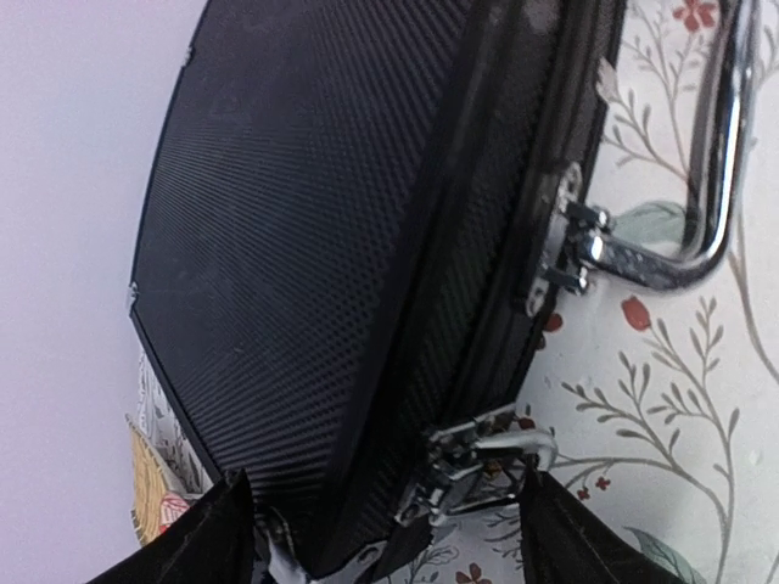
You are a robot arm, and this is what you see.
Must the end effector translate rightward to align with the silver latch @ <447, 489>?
yes
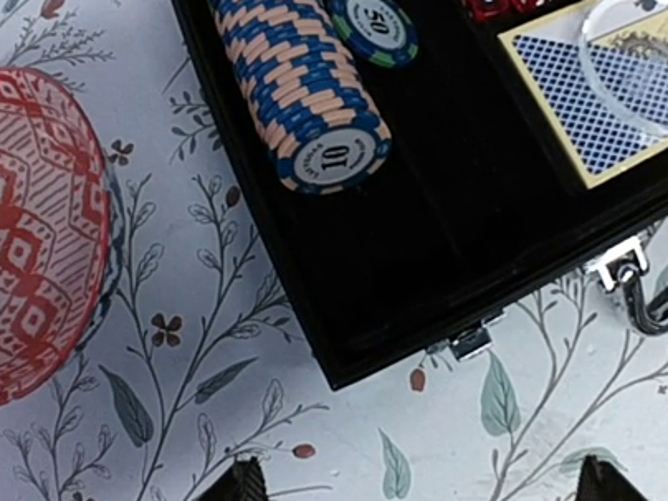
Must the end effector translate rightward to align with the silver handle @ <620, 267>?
yes
